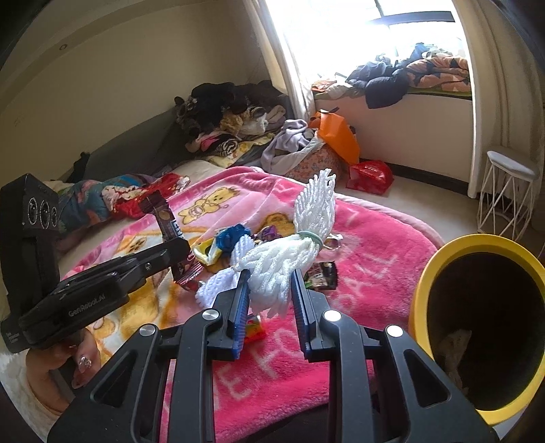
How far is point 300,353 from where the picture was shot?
198 mm

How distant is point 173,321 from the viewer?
0.267 meters

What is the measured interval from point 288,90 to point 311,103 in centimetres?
24.7

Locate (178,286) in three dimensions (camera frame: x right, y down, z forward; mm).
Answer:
(-162, 111, 331)

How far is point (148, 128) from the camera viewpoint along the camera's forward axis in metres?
1.772

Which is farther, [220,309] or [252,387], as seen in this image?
[252,387]

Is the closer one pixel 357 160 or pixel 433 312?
pixel 433 312

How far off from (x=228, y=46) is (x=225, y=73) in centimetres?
42.8

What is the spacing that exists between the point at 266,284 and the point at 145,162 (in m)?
2.231

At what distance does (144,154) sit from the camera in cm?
179.4

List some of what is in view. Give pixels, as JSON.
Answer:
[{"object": "white foam net sleeve", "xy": [290, 259]}, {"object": "yellow-rimmed bin", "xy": [477, 327]}]

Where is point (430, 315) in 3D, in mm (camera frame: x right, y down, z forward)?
(189, 109, 176)

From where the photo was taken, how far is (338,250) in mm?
322

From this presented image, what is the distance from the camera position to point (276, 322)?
24.0 centimetres

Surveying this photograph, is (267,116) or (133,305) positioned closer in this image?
(133,305)

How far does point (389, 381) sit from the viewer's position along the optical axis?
0.047m

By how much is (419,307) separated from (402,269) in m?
0.089

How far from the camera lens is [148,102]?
5.825ft
